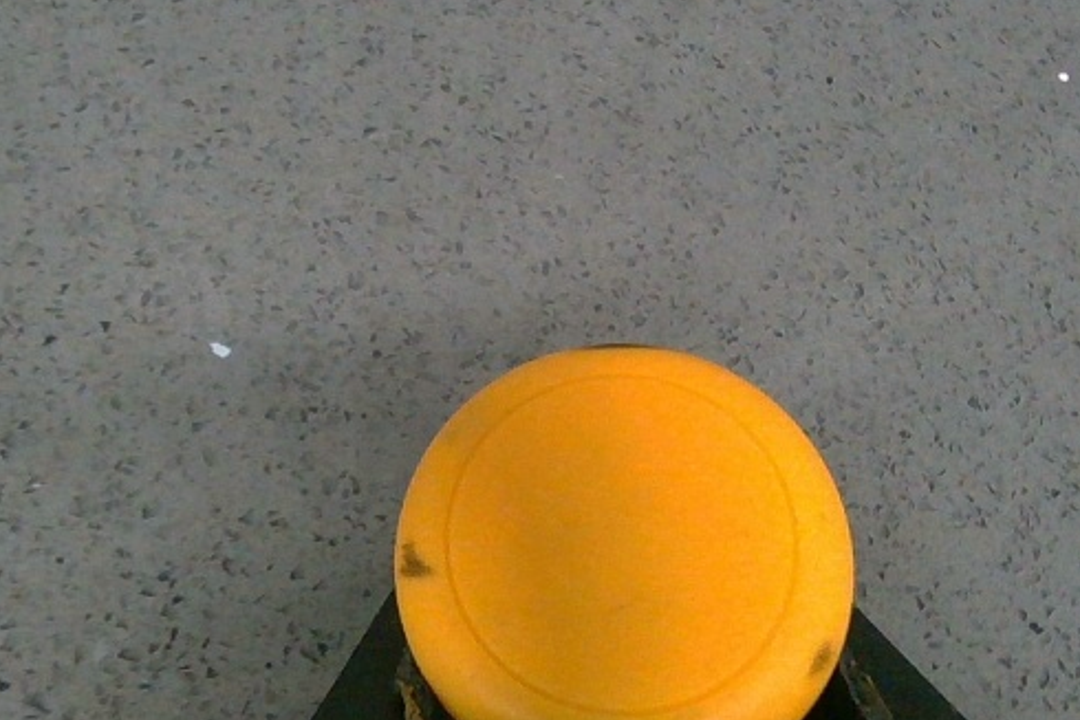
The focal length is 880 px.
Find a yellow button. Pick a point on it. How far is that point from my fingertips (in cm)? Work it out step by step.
Where the fingertips would meet: pixel (587, 539), depth ≈ 10.2 cm
Yellow button: pixel (622, 564), depth ≈ 6.9 cm
Forward = object depth - fingertip depth = 6.9 - 10.2 = -3.3 cm
Right of the fingertips ≈ 0.0 cm
Down from the fingertips ≈ -0.5 cm
Distance = √(forward² + right² + down²) = √((-3.3)² + 0.0² + (-0.5)²) = 3.3 cm
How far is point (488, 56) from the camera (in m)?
0.211
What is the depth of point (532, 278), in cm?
18.8
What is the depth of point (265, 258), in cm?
17.8
